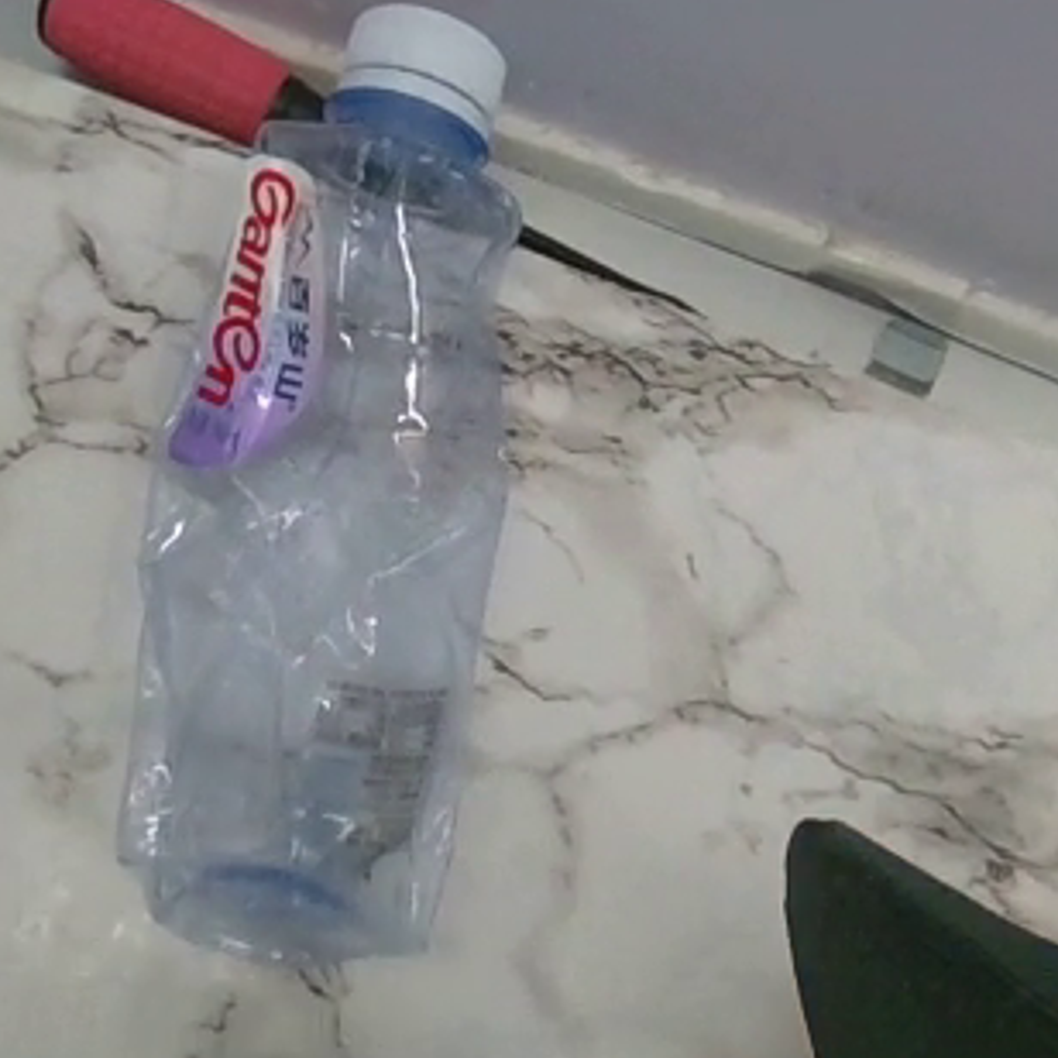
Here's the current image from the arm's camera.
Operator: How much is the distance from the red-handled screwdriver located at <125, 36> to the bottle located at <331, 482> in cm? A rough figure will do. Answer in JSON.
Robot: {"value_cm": 11}
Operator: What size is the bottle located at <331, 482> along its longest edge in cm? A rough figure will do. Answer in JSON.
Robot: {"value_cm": 18}
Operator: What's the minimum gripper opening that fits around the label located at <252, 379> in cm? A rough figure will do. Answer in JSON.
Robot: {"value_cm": 2}
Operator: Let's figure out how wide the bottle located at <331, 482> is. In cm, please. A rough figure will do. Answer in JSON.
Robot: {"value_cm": 7}
